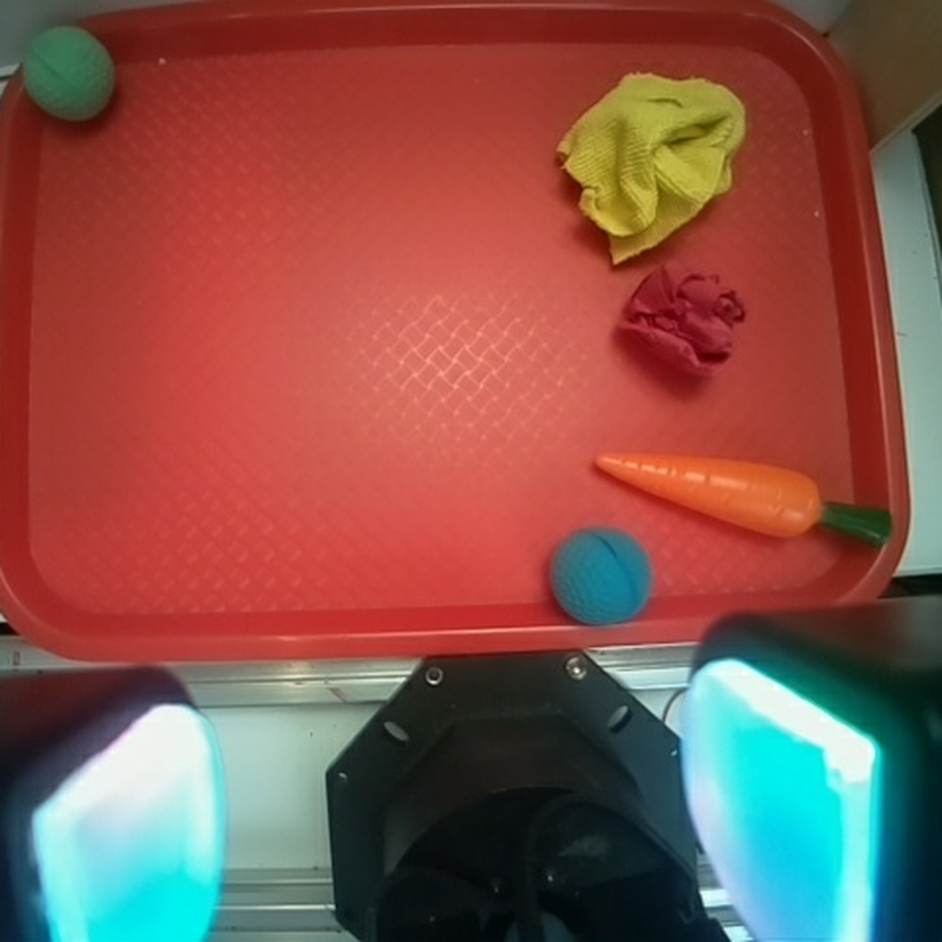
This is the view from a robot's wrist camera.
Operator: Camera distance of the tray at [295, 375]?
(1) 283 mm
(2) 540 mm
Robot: (1) 283 mm
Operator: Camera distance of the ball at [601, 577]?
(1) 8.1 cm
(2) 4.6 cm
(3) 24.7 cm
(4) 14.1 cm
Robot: (3) 24.7 cm
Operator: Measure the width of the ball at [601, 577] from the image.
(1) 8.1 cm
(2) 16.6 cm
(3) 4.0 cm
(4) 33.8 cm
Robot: (3) 4.0 cm
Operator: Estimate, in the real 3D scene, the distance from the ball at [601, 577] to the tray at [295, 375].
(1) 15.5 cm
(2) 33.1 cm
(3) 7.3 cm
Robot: (1) 15.5 cm
